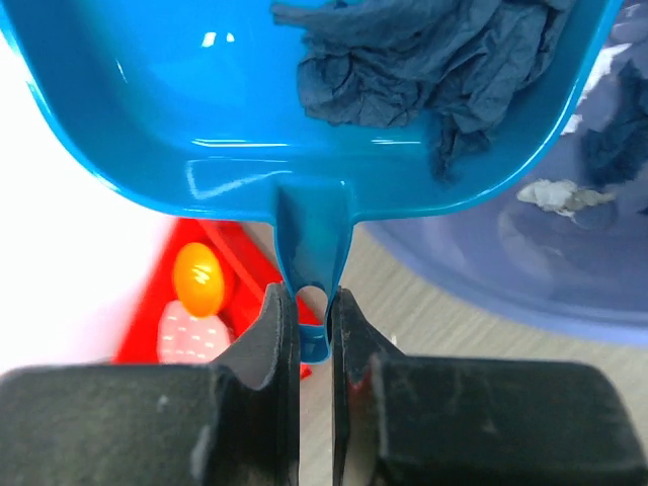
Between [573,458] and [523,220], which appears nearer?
[573,458]

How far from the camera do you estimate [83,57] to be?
0.087 metres

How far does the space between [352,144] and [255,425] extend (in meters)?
0.083

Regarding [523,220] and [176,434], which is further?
[523,220]

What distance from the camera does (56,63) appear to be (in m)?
0.080

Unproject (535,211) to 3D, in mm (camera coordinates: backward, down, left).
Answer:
(-377, -33, -201)

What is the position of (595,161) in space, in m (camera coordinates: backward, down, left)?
(-0.349, -0.074, -0.240)

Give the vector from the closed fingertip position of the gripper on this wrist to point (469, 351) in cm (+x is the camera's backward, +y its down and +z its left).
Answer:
(-27.0, 9.5, -15.6)

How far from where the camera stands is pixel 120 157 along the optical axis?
95mm

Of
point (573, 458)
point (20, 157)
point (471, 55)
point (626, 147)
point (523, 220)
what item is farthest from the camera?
point (20, 157)

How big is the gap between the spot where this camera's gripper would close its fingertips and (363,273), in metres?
0.345

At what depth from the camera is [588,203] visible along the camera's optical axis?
351 millimetres

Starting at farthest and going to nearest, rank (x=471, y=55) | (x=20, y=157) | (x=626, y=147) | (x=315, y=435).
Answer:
(x=315, y=435) → (x=20, y=157) → (x=626, y=147) → (x=471, y=55)

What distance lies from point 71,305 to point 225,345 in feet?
0.818

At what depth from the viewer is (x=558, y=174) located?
365 millimetres

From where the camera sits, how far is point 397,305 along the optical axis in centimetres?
46.6

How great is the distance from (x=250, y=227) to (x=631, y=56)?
1.535 ft

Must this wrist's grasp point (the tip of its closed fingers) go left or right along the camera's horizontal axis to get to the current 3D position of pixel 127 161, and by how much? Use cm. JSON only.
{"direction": "left", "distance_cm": 4.5}

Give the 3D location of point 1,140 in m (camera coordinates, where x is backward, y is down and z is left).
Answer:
(-0.396, -0.106, 0.326)

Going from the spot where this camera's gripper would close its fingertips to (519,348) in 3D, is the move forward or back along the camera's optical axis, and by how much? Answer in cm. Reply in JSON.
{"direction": "forward", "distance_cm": 24.0}

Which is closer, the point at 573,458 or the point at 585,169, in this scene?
the point at 573,458

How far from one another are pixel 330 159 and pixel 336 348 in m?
0.051

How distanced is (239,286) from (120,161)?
1.750ft

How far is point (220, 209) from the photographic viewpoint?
99 millimetres

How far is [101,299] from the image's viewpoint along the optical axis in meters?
0.654

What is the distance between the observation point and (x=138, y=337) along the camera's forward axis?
2.343 ft

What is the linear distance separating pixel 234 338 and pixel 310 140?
551 mm
